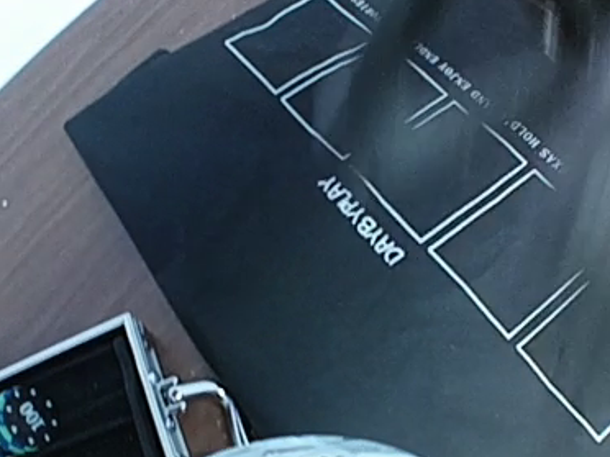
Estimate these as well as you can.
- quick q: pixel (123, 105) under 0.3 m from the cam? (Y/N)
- N
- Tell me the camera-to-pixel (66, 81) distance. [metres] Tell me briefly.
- I'd estimate 0.466 m.
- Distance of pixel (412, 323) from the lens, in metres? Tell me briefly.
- 0.301 m from the camera.
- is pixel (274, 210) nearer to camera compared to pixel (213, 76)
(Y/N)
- Y
